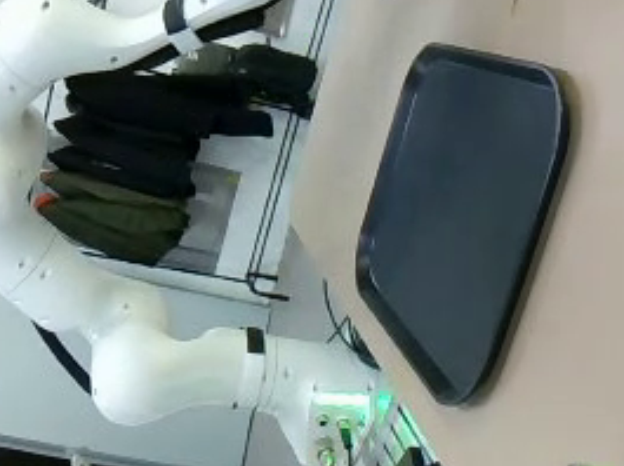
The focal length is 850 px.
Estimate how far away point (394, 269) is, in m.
0.818
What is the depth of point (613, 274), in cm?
48.4
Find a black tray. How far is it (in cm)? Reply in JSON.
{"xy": [474, 156], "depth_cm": 69.0}
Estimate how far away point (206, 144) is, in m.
4.535
